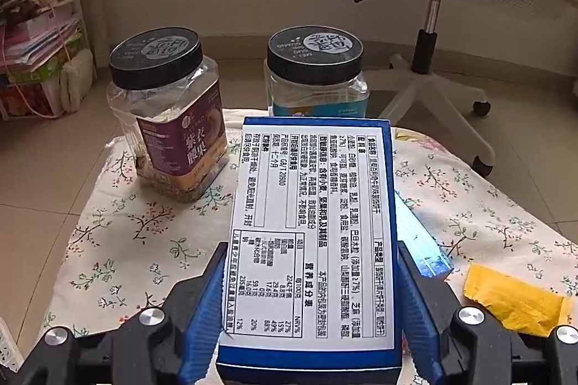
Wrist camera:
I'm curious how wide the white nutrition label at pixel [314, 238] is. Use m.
Maybe 0.051 m.
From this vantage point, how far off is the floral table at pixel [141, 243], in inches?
12.4 in.
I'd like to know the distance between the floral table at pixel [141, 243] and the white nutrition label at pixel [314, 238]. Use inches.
My estimate is 10.9 in.
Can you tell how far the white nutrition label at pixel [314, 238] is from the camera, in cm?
Its depth is about 10.7 cm.
